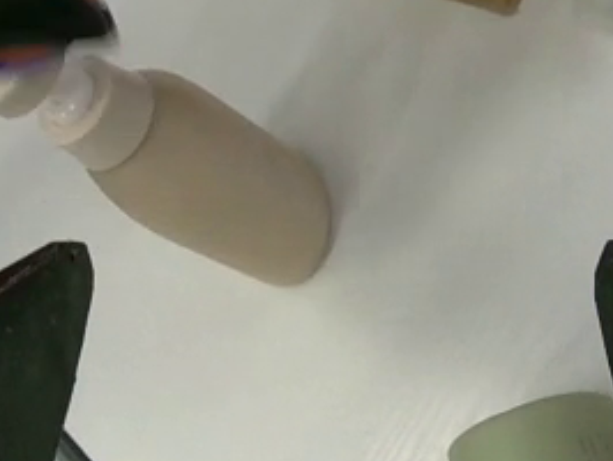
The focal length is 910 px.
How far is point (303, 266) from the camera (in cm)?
47.4
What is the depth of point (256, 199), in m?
0.43
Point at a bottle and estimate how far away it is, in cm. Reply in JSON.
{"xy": [190, 169], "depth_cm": 39.8}
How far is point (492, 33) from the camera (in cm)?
48.8
